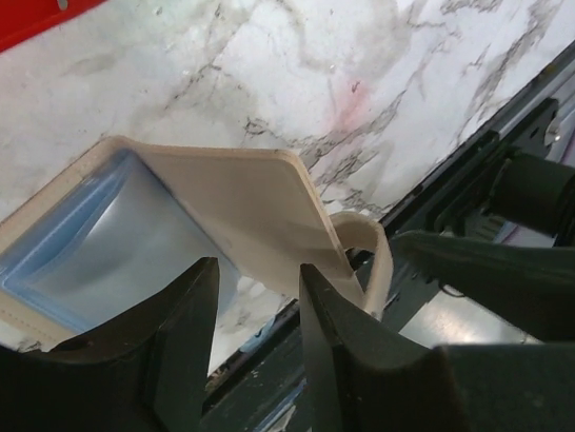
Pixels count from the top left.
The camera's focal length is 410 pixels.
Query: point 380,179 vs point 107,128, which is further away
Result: point 380,179
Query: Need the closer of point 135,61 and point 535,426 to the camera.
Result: point 535,426
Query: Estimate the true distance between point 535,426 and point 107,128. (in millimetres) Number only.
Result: 159
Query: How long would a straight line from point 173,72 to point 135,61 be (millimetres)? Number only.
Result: 16
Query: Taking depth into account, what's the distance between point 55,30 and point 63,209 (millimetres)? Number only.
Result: 63
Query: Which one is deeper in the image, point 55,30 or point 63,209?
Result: point 63,209
